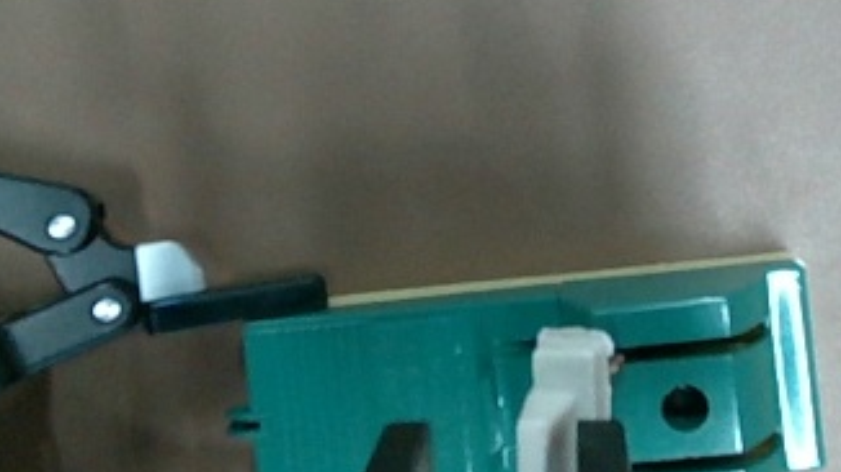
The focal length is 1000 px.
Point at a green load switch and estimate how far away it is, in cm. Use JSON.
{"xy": [715, 357], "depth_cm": 18.5}
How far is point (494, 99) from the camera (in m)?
0.235
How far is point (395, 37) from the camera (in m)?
0.237
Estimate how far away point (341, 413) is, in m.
0.206
